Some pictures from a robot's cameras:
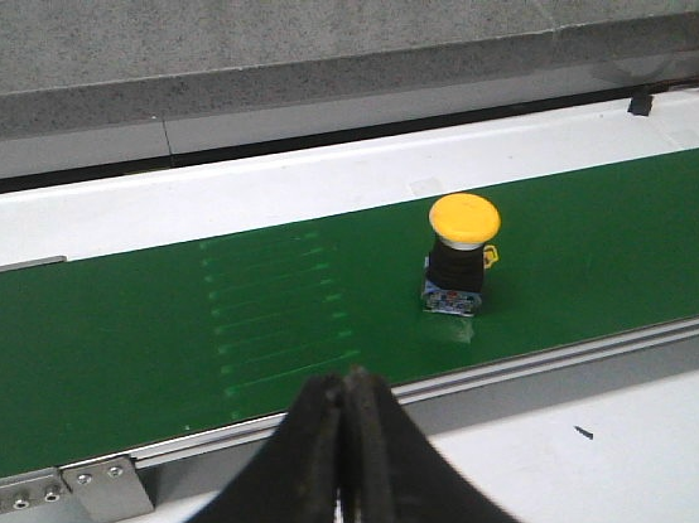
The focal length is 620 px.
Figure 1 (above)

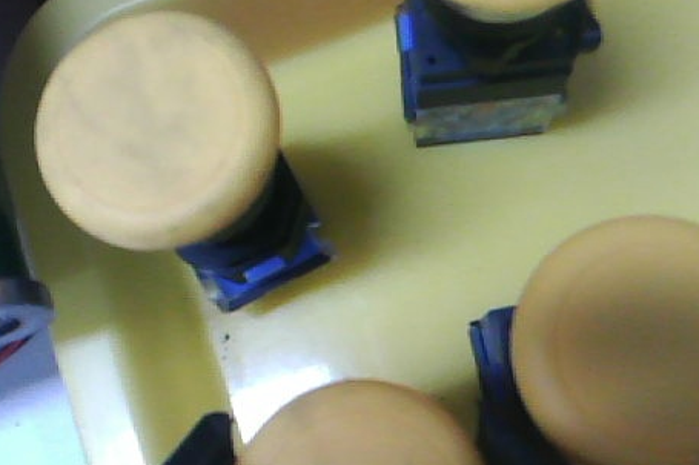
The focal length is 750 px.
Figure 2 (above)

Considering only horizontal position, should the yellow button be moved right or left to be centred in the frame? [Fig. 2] right
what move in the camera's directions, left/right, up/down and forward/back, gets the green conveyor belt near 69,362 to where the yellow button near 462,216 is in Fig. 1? right by 8.8 inches, up by 3.2 inches, back by 0.6 inches
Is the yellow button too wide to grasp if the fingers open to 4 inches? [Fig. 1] no
